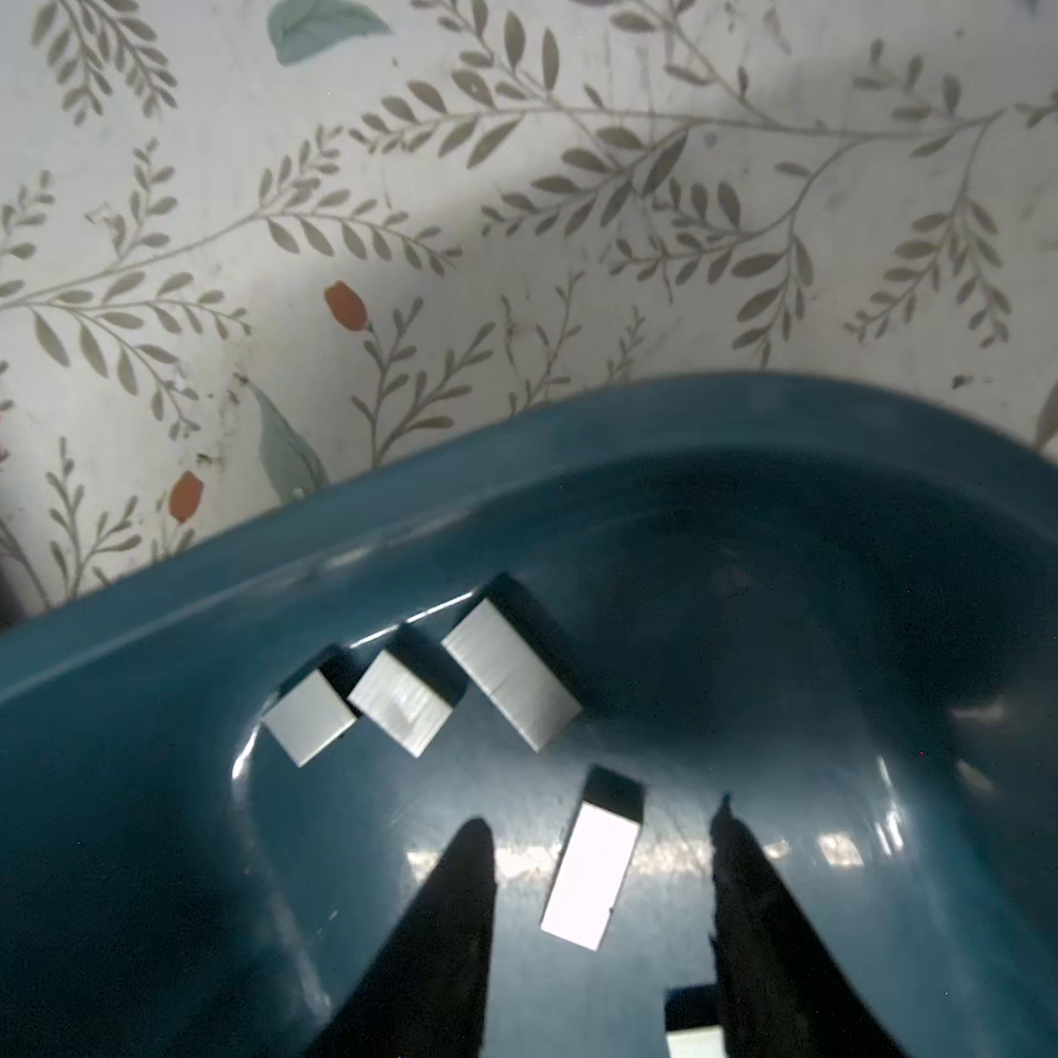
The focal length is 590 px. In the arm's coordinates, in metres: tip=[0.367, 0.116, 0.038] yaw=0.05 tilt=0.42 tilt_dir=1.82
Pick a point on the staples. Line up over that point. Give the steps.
Staples: pixel (588, 865)
Spot straight below the gripper: (608, 786)
Error right in the picture ≈ -0.004 m
Error up in the picture ≈ -0.014 m
Picture right, in the arm's axes = (cos(yaw), sin(yaw)) = (cos(0.05), sin(0.05)) = (0.999, 0.050)
Picture up, in the arm's axes = (-sin(yaw), cos(yaw)) = (-0.050, 0.999)
Move = error right * picture right + error up * picture up = -0.004 * (0.999, 0.050) + (-0.014) * (-0.050, 0.999) = (-0.003, -0.014) m
Goal = tip + move = (0.367, 0.116) + (-0.003, -0.014) = (0.364, 0.102) m
Distance to move = sqrt((-0.003)^2 + (-0.014)^2) = 0.014 m
Lined up already (within 0.02 m)? 0.014 < 0.02, so yes
